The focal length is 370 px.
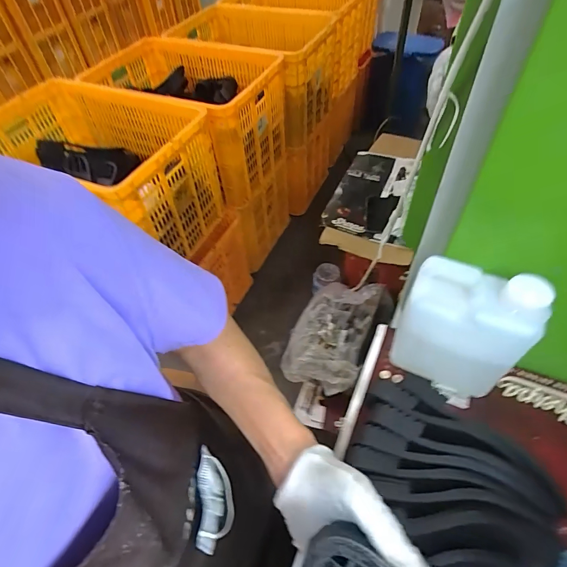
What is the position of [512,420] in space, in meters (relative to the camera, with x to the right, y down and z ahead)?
(0.297, 0.177, 0.474)

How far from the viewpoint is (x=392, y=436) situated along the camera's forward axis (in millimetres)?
404

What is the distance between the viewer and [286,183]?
1834 millimetres

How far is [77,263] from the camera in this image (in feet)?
0.724

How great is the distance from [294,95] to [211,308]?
4.711 ft

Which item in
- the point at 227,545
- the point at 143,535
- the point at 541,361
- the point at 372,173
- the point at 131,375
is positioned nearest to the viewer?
the point at 143,535

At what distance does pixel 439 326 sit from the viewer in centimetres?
41.0

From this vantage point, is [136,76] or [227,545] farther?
[136,76]

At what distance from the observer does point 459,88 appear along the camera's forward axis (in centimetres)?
41.0

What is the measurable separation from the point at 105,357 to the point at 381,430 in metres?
0.309

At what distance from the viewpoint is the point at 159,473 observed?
0.255 metres

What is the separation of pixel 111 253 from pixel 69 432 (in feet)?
0.356

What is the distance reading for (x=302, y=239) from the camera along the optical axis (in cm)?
194.2

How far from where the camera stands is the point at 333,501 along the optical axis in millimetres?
257

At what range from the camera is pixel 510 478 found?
1.167ft

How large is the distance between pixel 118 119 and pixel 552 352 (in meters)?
1.415

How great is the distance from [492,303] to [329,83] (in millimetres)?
1896

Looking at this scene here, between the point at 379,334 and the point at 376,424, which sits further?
the point at 379,334

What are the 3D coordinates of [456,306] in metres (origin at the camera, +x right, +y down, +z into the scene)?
(0.183, 0.024, 0.388)

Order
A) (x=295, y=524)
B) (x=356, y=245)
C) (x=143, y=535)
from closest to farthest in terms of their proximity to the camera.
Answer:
1. (x=143, y=535)
2. (x=295, y=524)
3. (x=356, y=245)

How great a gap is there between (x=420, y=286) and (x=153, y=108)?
45.62 inches

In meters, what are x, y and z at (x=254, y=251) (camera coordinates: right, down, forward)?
(-0.128, -0.142, 1.614)

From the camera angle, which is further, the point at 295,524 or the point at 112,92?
the point at 112,92
